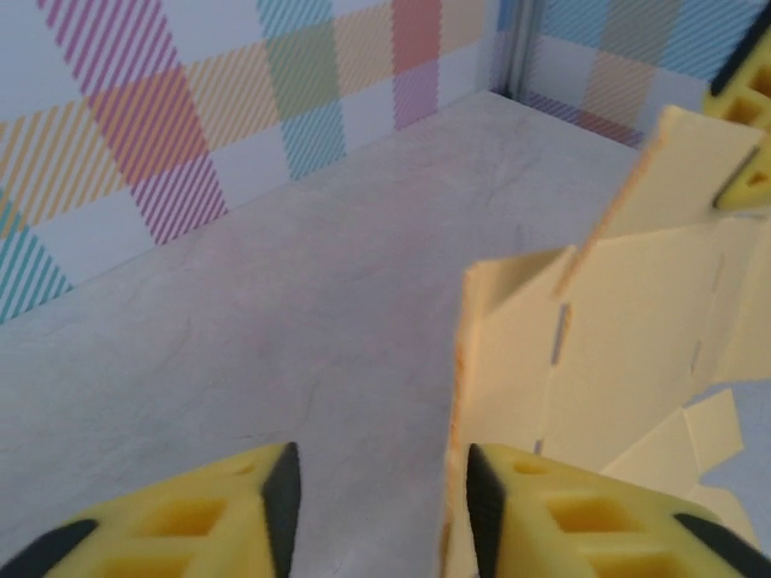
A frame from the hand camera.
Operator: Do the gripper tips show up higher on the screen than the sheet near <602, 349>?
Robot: no
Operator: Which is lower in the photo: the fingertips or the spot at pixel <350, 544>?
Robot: the spot at pixel <350, 544>
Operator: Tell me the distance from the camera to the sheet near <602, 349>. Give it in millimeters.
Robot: ~160 mm
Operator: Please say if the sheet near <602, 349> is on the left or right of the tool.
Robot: right
